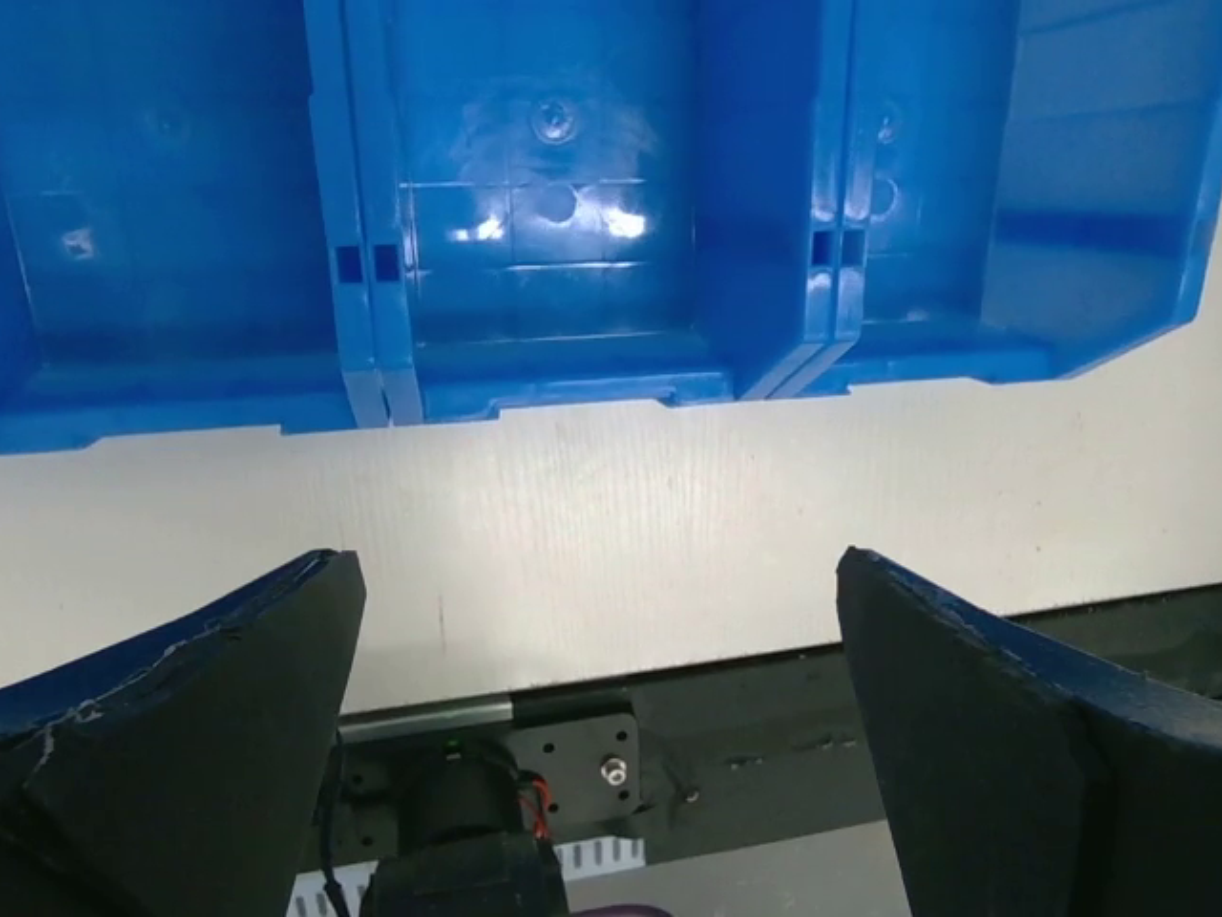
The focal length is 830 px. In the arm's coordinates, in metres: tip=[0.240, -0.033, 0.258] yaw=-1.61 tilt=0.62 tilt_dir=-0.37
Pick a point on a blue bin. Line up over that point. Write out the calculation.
Blue bin: pixel (73, 247)
Going straight down, the gripper lands at: (498, 374)
Gap right in the picture ≈ -0.161 m
Gap up in the picture ≈ 0.049 m
Picture right, in the arm's axes = (cos(yaw), sin(yaw)) = (cos(-1.61), sin(-1.61)) = (-0.039, -0.999)
Picture up, in the arm's axes = (-sin(yaw), cos(yaw)) = (0.999, -0.039)
Move = gap right × picture right + gap up × picture up = -0.161 × (-0.039, -0.999) + 0.049 × (0.999, -0.039) = (0.055, 0.159) m
New position = tip + move = (0.240, -0.033) + (0.055, 0.159) = (0.295, 0.126) m
Length of the move = √(0.055² + 0.159²) = 0.168 m
Already lined up (within 0.02 m)? 0.168 ≥ 0.02, so no
